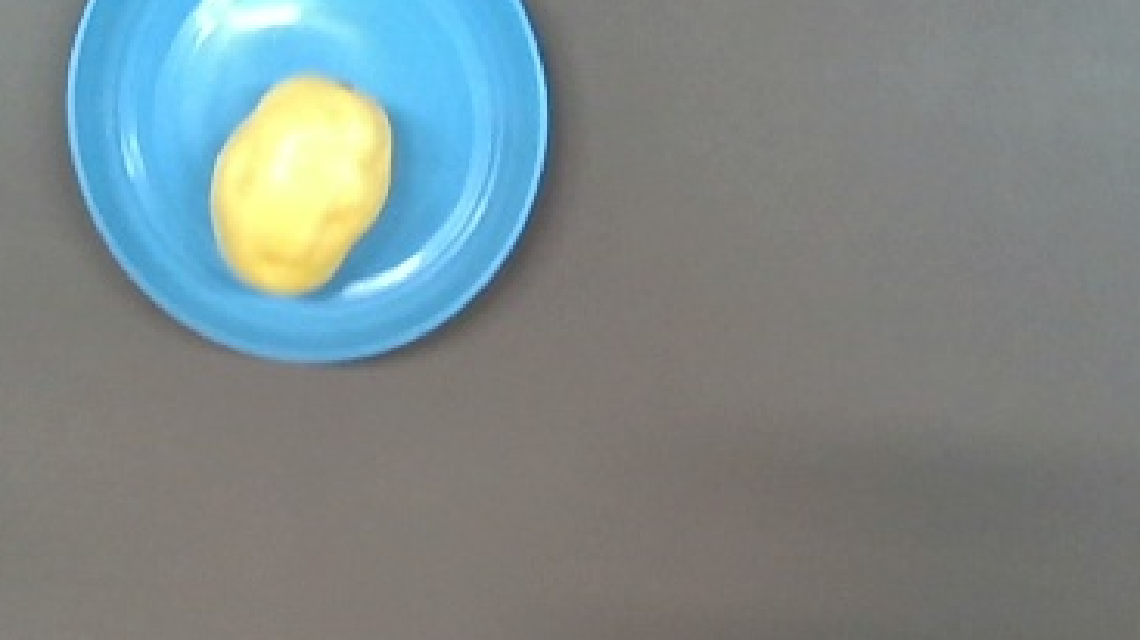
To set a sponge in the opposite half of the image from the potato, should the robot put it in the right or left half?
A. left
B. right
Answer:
B.
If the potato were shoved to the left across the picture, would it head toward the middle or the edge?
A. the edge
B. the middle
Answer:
A.
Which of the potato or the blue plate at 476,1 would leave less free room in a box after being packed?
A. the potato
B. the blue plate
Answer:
B.
